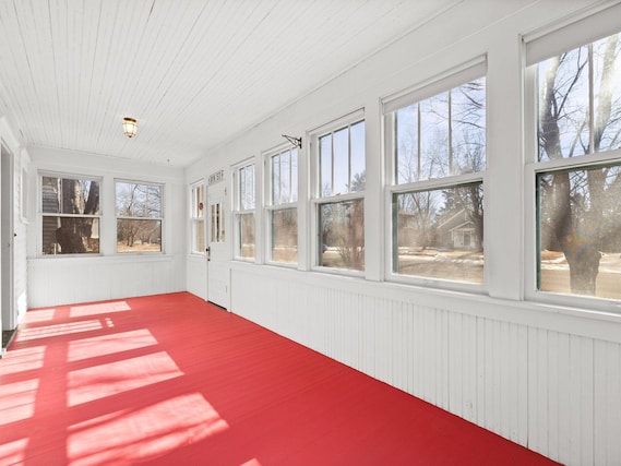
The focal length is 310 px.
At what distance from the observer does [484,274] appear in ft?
7.04

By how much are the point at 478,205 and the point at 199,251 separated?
5.98 meters

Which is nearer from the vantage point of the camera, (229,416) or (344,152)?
(229,416)

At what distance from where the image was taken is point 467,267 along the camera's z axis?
2.28 m

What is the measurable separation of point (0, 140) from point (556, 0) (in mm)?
5122

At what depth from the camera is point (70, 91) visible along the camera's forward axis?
354cm

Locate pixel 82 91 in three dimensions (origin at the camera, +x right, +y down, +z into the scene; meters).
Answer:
(-2.56, -1.59, 3.53)

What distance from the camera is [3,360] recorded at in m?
3.23

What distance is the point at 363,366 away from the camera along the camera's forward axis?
291 centimetres

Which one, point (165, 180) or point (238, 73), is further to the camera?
point (165, 180)

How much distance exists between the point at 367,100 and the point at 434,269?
1631 mm

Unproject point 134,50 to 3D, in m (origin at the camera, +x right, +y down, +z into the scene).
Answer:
(-1.54, -1.59, 2.74)

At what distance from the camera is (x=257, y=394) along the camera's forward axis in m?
2.53

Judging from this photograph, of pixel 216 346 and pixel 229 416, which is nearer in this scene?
pixel 229 416

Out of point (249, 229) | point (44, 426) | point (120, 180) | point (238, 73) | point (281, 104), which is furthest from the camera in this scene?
point (120, 180)

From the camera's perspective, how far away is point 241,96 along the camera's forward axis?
3.67 metres

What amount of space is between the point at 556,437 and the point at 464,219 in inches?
55.1

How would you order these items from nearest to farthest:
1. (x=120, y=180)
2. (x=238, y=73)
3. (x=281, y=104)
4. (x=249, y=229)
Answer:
(x=238, y=73) → (x=281, y=104) → (x=249, y=229) → (x=120, y=180)

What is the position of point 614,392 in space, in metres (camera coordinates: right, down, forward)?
(1.57, 0.82, 1.59)

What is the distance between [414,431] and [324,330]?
144 centimetres

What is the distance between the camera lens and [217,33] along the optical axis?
2498mm

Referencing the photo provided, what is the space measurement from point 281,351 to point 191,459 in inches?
66.6

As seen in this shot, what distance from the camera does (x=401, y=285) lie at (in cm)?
259
